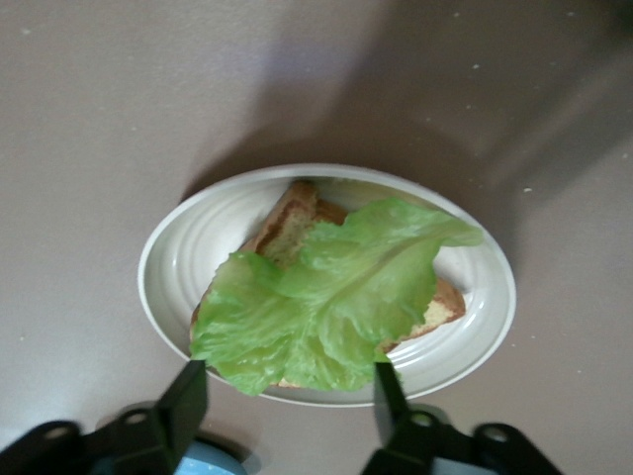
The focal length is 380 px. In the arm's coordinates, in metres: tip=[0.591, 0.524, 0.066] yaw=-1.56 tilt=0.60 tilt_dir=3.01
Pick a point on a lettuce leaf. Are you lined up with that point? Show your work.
Lettuce leaf: at (309, 324)
Where the gripper would land, going straight down: (294, 374)
Gap right in the image ≈ 0.006 m
Gap up in the image ≈ 0.021 m
Image right, in the arm's axes = (cos(yaw), sin(yaw)) = (cos(-1.56), sin(-1.56)) = (0.011, -1.000)
Image up, in the arm's axes = (-sin(yaw), cos(yaw)) = (1.000, 0.011)
Move = gap right · image right + gap up · image up = 0.006 · (0.011, -1.000) + 0.021 · (1.000, 0.011) = (0.021, -0.006) m
Target = tip + move = (0.591, 0.524) + (0.021, -0.006) = (0.612, 0.518) m
Length of the move = √(0.021² + (-0.006)²) = 0.022 m
Lined up (within 0.02 m)? 0.022 ≥ 0.02, so no
